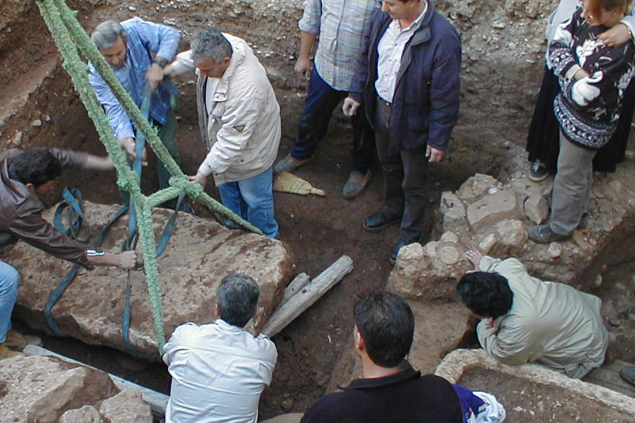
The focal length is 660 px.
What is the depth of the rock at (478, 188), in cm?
446.9
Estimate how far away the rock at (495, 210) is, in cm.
427.0
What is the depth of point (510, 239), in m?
4.129
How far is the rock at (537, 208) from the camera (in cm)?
418.4
